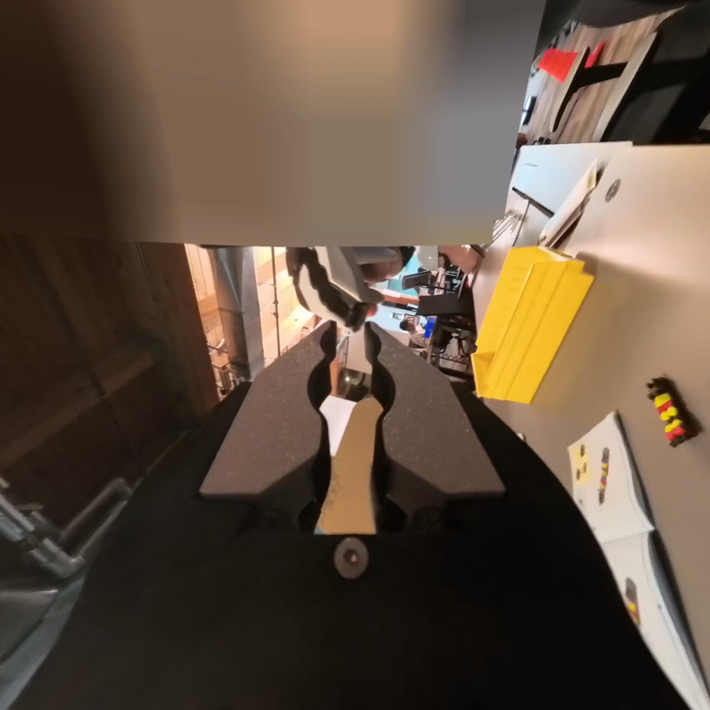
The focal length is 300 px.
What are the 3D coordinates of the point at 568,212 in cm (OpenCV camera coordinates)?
(50.9, -34.1, 71.2)

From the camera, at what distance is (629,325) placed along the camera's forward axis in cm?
38.6

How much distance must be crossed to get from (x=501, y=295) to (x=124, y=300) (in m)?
3.054

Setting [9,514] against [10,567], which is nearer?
[9,514]

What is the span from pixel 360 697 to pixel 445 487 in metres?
0.037

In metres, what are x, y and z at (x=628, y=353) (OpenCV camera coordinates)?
(0.345, -0.002, 0.376)

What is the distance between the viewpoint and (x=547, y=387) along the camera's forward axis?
1.853ft

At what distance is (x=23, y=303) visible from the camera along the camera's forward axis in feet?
6.390

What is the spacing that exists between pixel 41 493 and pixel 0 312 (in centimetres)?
143.8

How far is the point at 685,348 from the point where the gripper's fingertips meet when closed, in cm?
36.3

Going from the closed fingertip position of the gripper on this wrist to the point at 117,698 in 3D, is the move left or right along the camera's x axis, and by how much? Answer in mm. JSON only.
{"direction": "left", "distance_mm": 30}

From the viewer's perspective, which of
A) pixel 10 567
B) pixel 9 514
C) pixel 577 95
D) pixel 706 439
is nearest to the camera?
pixel 706 439

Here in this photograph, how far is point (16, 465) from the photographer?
2111 mm

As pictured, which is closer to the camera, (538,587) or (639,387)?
(538,587)

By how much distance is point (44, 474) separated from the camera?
2.295m

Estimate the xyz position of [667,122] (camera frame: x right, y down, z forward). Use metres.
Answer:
(0.843, -0.626, 0.803)

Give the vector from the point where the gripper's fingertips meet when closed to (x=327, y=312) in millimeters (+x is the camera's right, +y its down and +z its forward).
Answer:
(-18, -13, 43)

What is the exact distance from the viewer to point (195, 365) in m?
2.880

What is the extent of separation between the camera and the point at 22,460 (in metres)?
2.135

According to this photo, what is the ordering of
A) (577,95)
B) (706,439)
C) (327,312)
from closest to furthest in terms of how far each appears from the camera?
(327,312) < (706,439) < (577,95)

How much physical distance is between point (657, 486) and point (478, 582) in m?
0.380

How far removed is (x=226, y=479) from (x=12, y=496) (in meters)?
2.769

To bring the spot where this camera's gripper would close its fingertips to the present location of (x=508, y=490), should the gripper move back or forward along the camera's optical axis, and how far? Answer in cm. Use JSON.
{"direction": "back", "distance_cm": 8.7}

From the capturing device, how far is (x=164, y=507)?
0.199 ft

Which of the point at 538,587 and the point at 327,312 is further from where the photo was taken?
the point at 327,312

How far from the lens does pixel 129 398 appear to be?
113.37 inches
